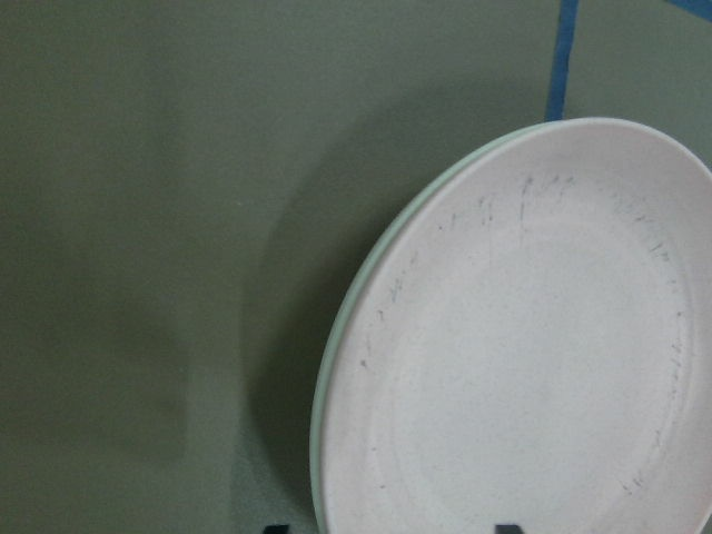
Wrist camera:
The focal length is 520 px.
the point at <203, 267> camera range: 169 mm
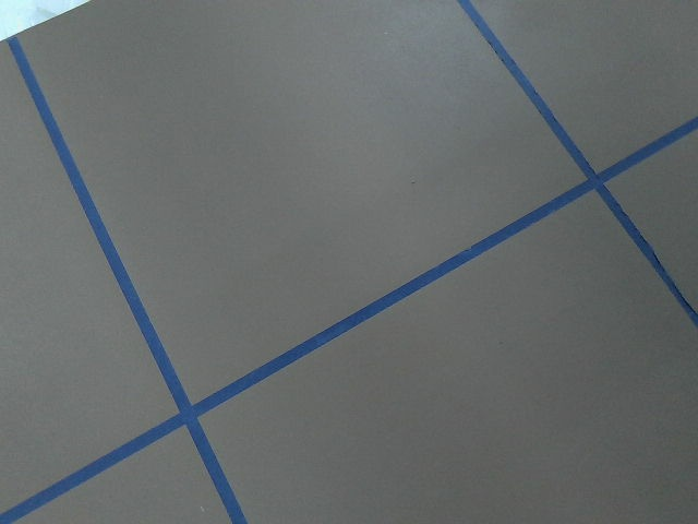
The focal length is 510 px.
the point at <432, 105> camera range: 467 mm
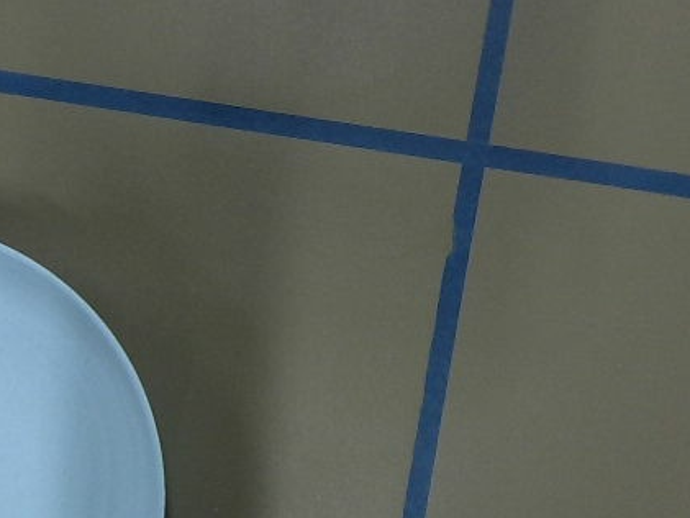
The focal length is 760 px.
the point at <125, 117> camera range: 332 mm
